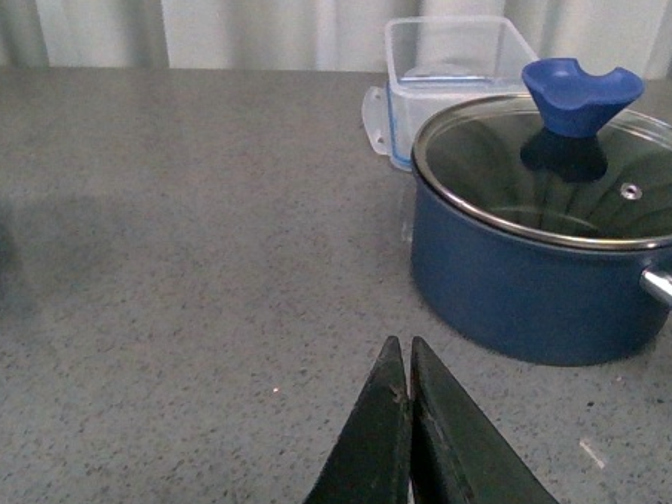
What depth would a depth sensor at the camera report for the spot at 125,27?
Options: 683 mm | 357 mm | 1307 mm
683 mm
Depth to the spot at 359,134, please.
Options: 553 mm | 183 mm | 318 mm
553 mm
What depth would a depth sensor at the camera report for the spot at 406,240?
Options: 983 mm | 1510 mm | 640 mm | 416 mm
416 mm
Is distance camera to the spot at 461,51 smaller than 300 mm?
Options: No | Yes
No
